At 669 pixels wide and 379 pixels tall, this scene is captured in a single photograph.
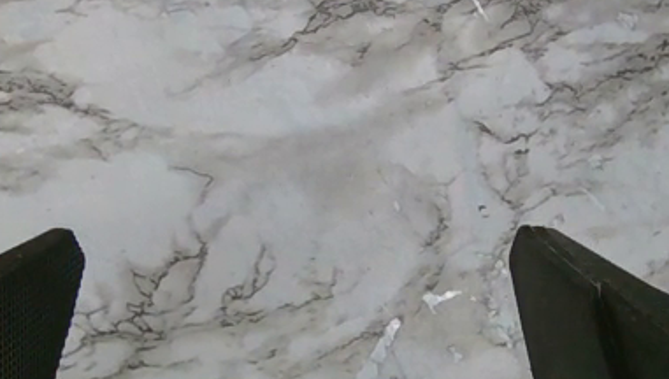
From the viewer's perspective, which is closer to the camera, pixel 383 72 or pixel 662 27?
pixel 383 72

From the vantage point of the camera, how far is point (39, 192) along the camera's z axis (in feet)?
0.946

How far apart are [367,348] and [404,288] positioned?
29mm

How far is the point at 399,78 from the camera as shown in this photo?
0.324 m

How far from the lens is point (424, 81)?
1.074ft

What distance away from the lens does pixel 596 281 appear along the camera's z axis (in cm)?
11.1

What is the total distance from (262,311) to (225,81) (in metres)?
0.094

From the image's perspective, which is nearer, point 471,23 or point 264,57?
point 264,57

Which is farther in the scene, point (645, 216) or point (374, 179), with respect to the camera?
point (645, 216)

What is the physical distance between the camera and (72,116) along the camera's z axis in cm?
29.0

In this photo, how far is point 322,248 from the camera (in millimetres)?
318

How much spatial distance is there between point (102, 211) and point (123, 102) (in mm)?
43

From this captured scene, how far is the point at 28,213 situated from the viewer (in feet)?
0.944

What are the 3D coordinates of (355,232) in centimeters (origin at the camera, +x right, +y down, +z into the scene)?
(0.9, 1.8, 32.1)

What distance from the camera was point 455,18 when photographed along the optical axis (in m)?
0.330

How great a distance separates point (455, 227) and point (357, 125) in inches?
2.46

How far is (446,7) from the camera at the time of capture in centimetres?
32.9

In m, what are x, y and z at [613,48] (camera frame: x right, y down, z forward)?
(0.130, -0.066, 0.351)

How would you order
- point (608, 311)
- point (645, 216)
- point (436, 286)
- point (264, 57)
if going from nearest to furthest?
point (608, 311), point (264, 57), point (436, 286), point (645, 216)

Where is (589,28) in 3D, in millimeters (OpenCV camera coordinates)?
(118, -74, 348)

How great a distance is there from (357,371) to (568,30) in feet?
0.587

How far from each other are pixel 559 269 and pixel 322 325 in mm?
204

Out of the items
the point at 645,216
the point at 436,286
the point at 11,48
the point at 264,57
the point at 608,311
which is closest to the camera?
the point at 608,311
